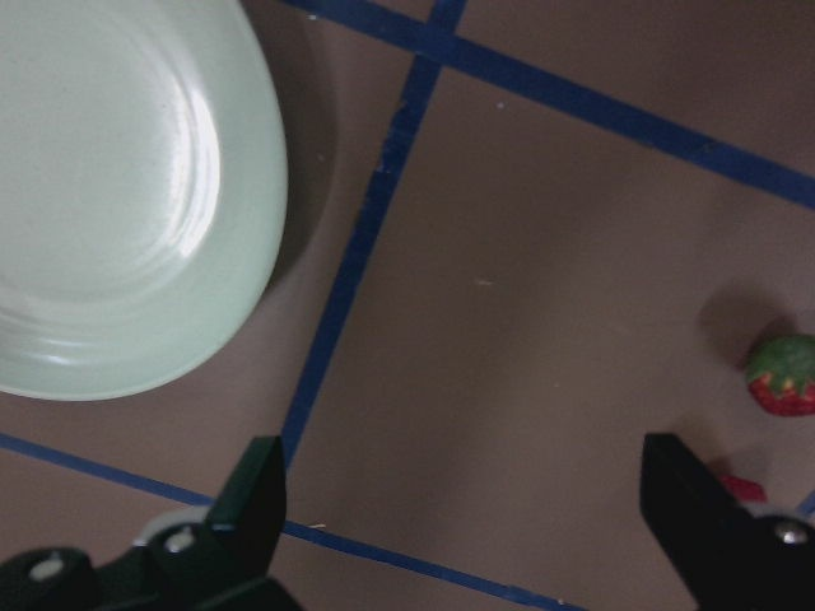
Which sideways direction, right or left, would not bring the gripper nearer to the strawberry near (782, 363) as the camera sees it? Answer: left
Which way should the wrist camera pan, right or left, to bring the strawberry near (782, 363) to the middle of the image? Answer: right
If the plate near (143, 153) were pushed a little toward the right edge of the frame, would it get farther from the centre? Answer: no
